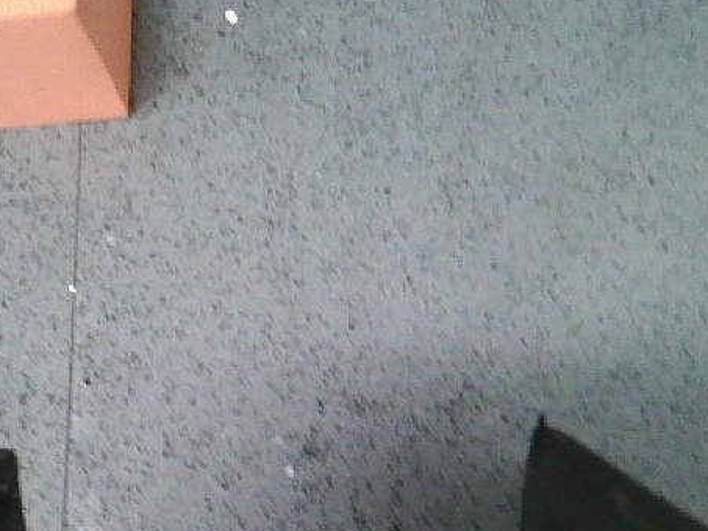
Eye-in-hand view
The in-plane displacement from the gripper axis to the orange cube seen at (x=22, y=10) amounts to 8.4 cm left and 6.6 cm up.
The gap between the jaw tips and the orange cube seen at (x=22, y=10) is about 20.9 cm.
